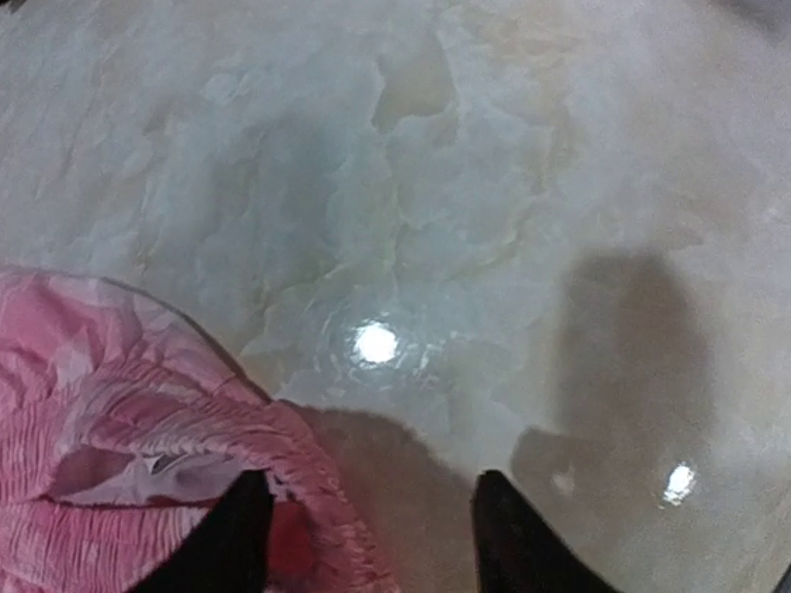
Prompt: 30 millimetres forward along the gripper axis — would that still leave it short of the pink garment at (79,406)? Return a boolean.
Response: true

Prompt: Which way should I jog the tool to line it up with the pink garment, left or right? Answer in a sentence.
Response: Aligning the TCP with the pink garment requires a shift to the left.

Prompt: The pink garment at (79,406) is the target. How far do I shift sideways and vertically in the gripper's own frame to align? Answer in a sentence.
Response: The alignment correction needed for the pink garment at (79,406) in the gripper's frame is 111 millimetres left and 32 millimetres down.

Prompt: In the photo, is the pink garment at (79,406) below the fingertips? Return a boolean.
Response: False.

